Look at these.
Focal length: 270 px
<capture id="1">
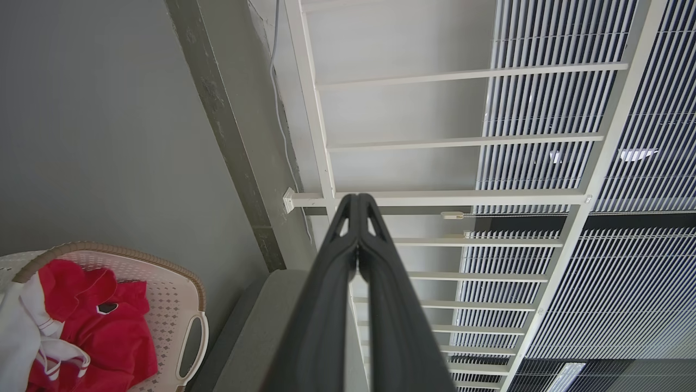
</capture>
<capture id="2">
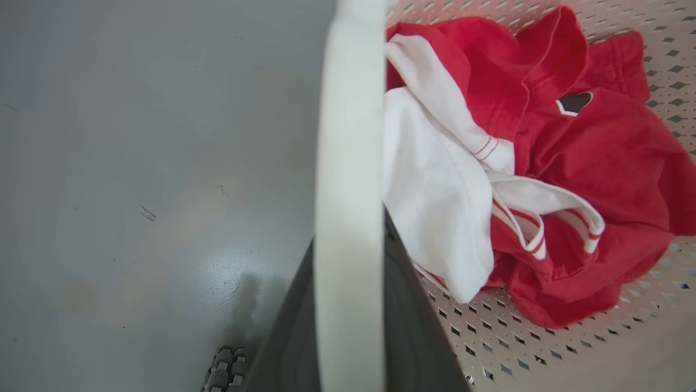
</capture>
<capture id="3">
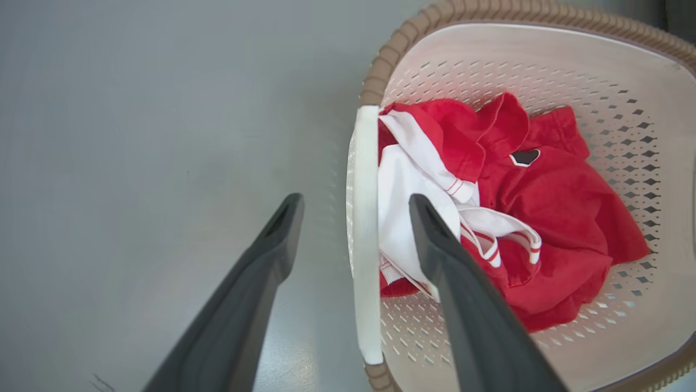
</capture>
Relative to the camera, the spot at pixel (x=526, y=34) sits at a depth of 15.0 cm.
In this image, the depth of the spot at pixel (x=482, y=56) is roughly 16.8 cm.
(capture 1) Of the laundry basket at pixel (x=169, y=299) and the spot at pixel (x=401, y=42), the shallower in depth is the laundry basket at pixel (x=169, y=299).
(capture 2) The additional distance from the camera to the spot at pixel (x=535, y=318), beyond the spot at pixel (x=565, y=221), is 2.8 cm.
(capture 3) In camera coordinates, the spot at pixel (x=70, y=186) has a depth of 21.2 cm.
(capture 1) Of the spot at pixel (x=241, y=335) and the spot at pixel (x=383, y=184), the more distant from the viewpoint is the spot at pixel (x=383, y=184).
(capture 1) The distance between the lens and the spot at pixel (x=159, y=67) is 53.2 cm.
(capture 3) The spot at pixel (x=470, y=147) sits 19.9 cm from the camera.
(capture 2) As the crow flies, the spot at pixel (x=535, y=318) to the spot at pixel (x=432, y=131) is 13.7 cm.
